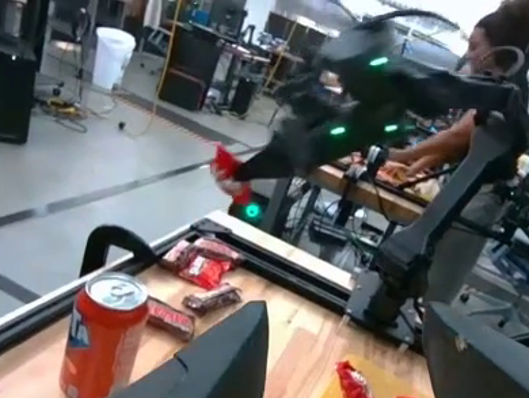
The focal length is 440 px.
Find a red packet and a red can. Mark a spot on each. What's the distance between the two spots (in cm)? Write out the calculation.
Red packet: at (224, 163), depth ≈ 53.9 cm
Red can: at (110, 310), depth ≈ 38.6 cm
Difference across the image ≈ 17.3 cm
Depth difference = 53.9 - 38.6 = 15.3 cm
Total distance = √(difference across the image² + depth difference²) = √(17.3² + 15.3²) = 23.1 cm
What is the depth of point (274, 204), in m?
2.219
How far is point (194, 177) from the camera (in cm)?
370.5
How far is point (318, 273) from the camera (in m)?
0.848
